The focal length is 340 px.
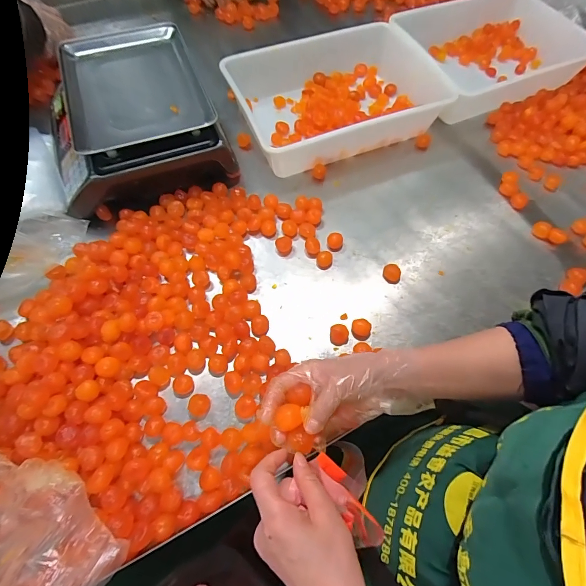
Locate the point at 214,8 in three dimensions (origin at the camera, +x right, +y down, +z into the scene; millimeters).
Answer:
(-218, -791, 934)

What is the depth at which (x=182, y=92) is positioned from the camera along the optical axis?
1.974 ft

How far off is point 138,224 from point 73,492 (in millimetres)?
408

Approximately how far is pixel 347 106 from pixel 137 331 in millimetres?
643

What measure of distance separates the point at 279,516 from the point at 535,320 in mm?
333

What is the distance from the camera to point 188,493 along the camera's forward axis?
1.461ft

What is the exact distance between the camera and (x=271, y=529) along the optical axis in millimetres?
261

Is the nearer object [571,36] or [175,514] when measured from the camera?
[175,514]

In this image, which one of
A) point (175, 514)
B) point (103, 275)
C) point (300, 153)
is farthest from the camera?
point (300, 153)

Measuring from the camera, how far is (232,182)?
689 millimetres

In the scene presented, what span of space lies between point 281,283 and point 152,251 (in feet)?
0.761

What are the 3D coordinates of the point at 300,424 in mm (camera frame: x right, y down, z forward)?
(8, 137, 350)

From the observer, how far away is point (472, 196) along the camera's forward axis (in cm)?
68.4

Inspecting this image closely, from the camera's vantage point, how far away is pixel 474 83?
842 mm

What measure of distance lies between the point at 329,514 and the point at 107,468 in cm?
30.0

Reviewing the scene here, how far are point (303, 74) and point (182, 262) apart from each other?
545 millimetres

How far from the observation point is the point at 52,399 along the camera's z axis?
0.446m

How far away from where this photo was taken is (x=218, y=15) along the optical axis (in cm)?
90.9

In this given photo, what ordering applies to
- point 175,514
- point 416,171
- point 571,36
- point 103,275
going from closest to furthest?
point 175,514 → point 103,275 → point 416,171 → point 571,36

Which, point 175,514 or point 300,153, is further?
point 300,153

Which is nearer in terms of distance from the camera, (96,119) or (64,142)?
(96,119)

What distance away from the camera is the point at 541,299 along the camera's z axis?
385 millimetres

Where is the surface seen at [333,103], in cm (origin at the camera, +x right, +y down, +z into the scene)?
(9.2, -42.7, 75.7)
